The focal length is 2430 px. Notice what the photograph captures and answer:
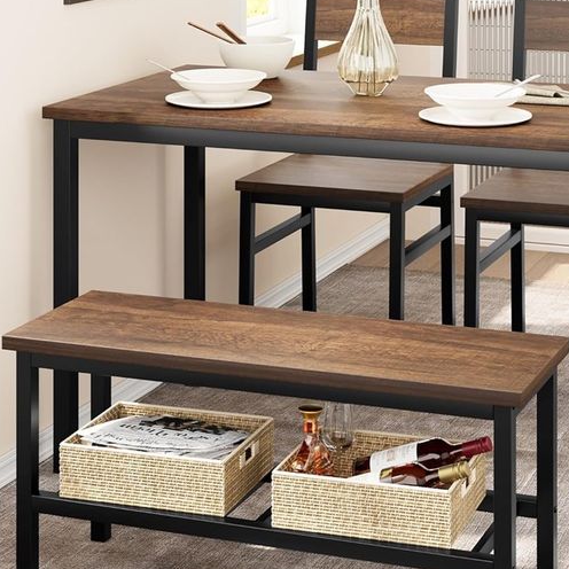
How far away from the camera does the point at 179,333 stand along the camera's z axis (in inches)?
172

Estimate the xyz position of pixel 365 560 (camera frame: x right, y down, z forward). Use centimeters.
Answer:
(14, 47, 411)

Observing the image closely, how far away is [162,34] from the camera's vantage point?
6.21 metres

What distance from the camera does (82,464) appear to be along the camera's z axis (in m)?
4.40

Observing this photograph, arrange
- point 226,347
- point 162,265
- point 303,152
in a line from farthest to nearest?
1. point 162,265
2. point 303,152
3. point 226,347

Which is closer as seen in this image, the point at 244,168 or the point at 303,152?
the point at 303,152

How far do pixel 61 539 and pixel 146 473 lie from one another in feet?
1.94

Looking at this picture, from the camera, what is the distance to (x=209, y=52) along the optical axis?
660 centimetres

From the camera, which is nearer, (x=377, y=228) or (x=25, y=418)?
(x=25, y=418)

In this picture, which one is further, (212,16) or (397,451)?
(212,16)

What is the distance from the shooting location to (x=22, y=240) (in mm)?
5342

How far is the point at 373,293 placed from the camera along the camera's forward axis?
777 centimetres

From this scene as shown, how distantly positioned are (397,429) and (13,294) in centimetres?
104

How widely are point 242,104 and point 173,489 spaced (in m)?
1.19

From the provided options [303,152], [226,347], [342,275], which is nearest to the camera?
[226,347]

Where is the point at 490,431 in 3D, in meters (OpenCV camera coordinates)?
(0.50, 0.36, 5.87)

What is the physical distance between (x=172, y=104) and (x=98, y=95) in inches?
11.5

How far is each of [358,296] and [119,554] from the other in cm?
305

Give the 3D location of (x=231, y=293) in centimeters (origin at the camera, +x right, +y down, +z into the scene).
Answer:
(-15, 2, 702)

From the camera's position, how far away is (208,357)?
414 cm

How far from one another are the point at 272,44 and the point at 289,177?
2.14 feet

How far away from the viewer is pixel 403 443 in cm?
451

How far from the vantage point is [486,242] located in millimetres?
8892
